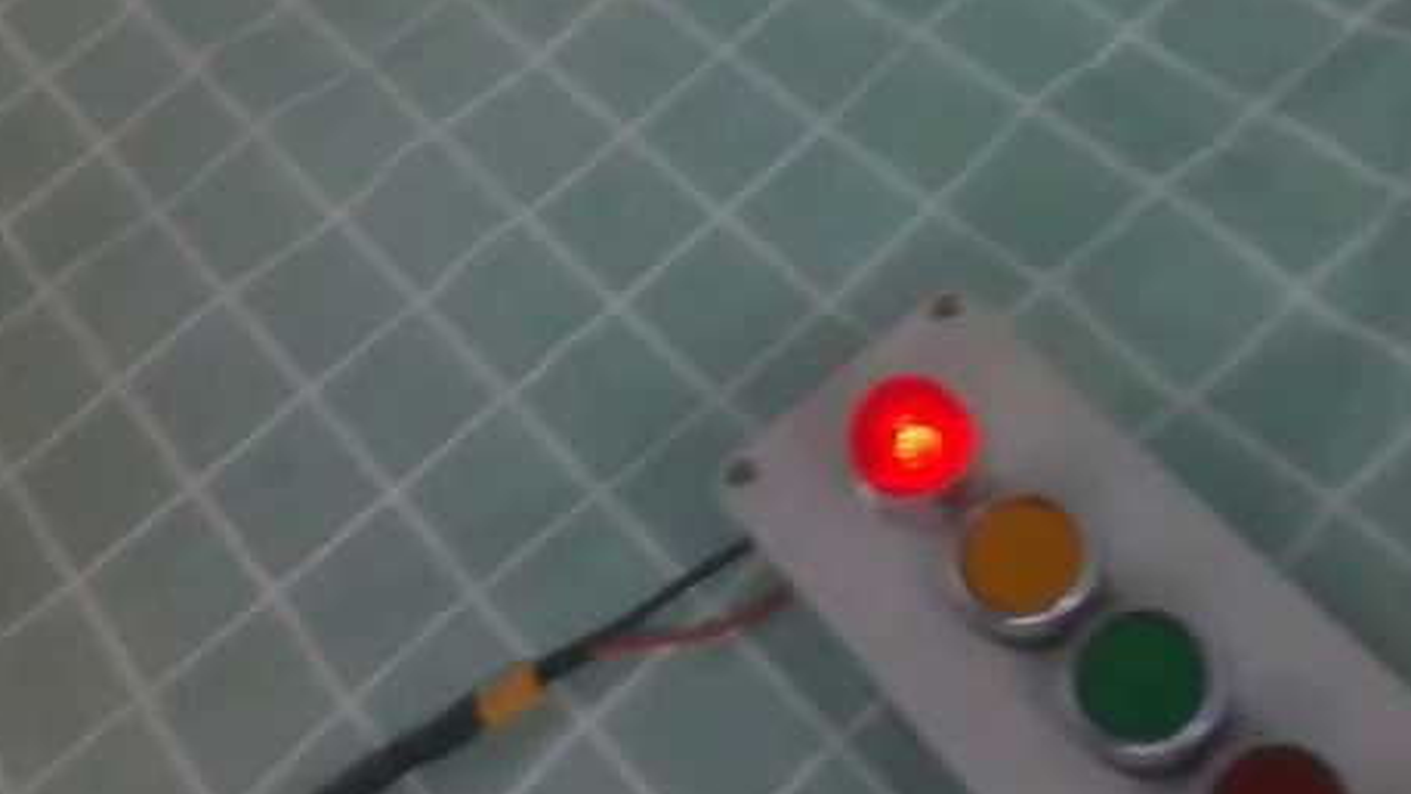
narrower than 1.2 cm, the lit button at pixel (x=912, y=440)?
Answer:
No.
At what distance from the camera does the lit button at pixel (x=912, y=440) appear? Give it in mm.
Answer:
About 382 mm.
